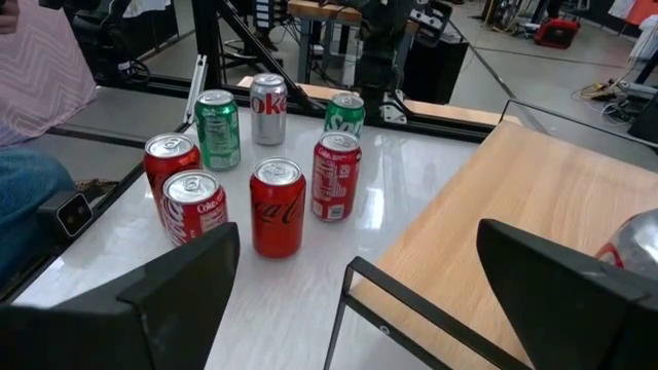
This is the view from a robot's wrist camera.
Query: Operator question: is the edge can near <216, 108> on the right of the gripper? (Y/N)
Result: N
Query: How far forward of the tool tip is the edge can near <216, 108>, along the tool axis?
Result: 40.4 cm
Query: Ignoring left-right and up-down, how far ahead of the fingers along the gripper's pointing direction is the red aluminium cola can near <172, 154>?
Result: 27.0 cm
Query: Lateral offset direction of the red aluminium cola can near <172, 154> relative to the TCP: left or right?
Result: Left
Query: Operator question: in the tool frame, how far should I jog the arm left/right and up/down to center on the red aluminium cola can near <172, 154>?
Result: Left 19.0 cm; down 4.5 cm
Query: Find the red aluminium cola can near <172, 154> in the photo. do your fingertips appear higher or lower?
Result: Lower
